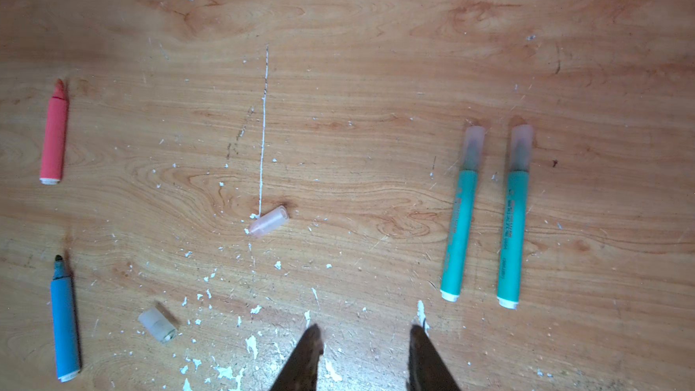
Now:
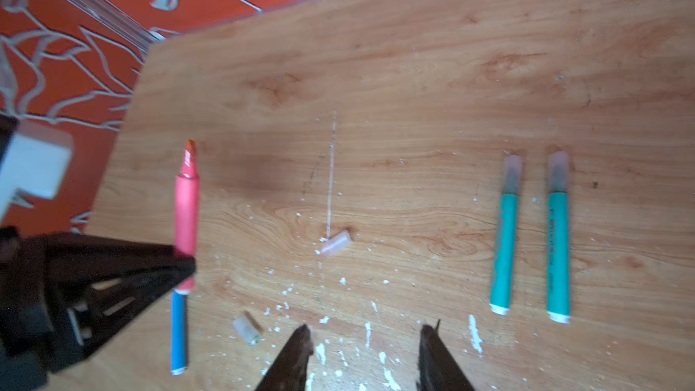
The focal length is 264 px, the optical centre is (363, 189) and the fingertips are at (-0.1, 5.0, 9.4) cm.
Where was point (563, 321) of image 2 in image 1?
[511, 307]
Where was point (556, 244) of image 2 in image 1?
[513, 227]
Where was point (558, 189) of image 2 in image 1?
[519, 167]
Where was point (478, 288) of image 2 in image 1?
[429, 272]
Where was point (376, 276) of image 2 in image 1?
[317, 259]
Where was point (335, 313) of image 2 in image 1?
[269, 301]
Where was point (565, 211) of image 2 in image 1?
[524, 192]
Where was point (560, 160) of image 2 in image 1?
[524, 134]
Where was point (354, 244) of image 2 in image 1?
[291, 222]
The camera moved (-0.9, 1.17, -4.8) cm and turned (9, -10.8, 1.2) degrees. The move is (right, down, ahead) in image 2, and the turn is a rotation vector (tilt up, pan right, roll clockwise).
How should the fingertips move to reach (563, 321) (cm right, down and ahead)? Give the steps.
Match in image 1: (511, 307)
Lens distortion: small
Without the rotation = (511, 307) rotated by (-9, 10.8, -1.2) degrees = (609, 380)
Shift in y = 380 − 321 = 59 px
Pixels from centre = 380 − 189 = 191 px
Depth = (focal length × move down − pixels from centre × move ahead) / shift = (264 × 1.17 − 191 × (-4.8)) / 59 = (308.88 − (-916.8)) / 59 = 1225.68 / 59 = 20.8 cm
Right of the camera ≈ 15.8 cm
Down from the camera ≈ 9.8 cm
Offset = (right, down, depth) − fingertips = (15.8, 9.8, 20.8) − (-0.1, 5.0, 9.4) = (15.9, 4.8, 11.4) cm
Between the fingers? no
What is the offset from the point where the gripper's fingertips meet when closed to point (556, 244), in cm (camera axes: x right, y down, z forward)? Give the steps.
Match in image 1: (513, 227)
Lens distortion: small
Without the rotation = (513, 227) rotated by (-9, 10.8, -1.2) degrees = (597, 275)
Shift in x = 597 − 556 = 41 px
Pixels from centre = 597 − 363 = 234 px
Depth = (focal length × move right − pixels from centre × move ahead) / shift = (264 × (-0.9) − 234 × (-4.8)) / 41 = (-237.6 − (-1123.2)) / 41 = 885.6 / 41 = 21.6 cm
Right of the camera ≈ 15.9 cm
Down from the camera ≈ 4.2 cm
Offset = (right, down, depth) − fingertips = (15.9, 4.2, 21.6) − (-0.1, 5.0, 9.4) = (16.0, -0.8, 12.2) cm
Between the fingers? no
